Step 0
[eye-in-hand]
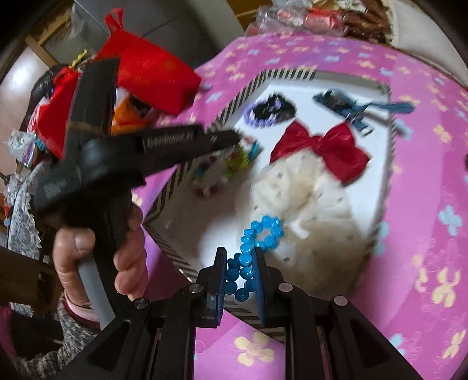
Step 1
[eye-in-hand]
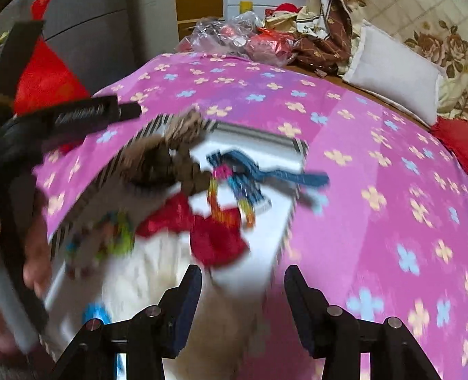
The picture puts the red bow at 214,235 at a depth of 0.179 meters.
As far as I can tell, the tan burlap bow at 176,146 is 0.246 meters from the camera.
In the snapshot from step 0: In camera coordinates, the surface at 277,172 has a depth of 0.151 meters.
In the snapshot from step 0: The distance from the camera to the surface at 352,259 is 0.119 meters.
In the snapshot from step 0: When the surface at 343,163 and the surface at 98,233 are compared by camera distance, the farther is the surface at 343,163.
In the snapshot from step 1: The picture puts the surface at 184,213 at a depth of 0.200 meters.
